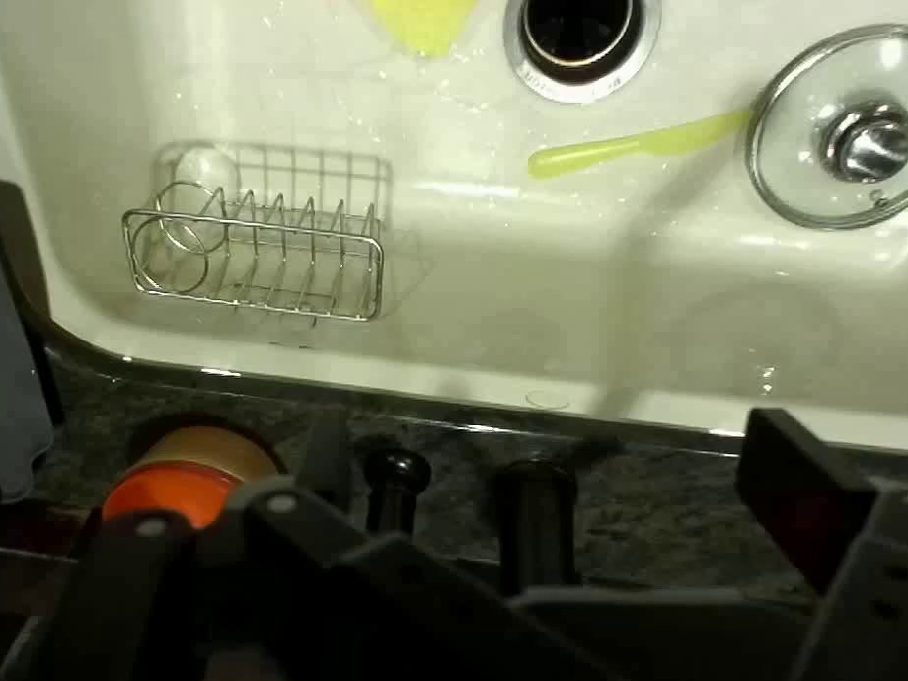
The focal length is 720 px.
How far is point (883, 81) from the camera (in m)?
0.52
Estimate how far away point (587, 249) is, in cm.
62.0
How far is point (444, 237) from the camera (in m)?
0.62
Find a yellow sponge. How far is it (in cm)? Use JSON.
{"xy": [425, 33], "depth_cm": 54.5}
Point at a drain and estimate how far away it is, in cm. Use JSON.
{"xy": [579, 40], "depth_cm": 53.1}
